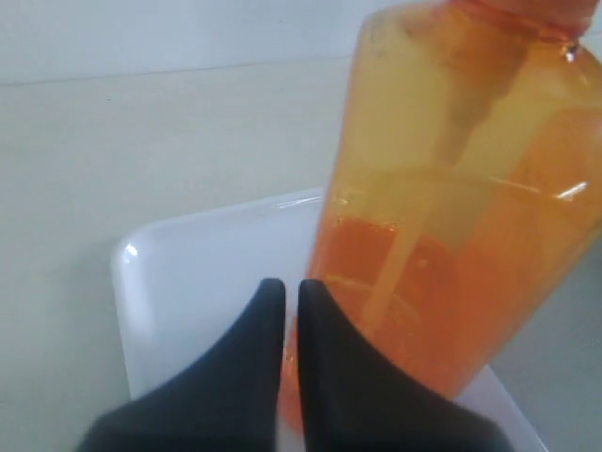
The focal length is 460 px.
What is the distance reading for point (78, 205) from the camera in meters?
0.343

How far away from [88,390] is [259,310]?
0.191m

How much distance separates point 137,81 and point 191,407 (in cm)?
45.2

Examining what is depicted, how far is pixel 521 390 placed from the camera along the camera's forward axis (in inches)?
10.86

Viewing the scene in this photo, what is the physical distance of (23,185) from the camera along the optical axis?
0.351 metres

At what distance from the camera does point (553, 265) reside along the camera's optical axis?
1.149 ft

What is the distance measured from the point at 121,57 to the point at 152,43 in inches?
1.30

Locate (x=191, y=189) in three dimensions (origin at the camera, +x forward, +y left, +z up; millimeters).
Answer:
(367, 85, 12)

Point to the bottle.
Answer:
[470,207]

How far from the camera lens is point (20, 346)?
264 mm

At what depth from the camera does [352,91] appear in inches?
19.29

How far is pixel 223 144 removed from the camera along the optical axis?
1.350 feet

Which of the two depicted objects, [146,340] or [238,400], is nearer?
[238,400]

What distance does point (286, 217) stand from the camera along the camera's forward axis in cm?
35.3

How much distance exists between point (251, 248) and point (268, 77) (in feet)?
0.786

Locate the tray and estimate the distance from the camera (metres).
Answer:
(207, 273), 0.311 metres

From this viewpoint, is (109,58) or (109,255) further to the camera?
(109,58)

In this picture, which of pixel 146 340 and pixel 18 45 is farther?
pixel 18 45

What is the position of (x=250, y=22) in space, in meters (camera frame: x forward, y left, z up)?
(0.481, 0.050, 0.189)
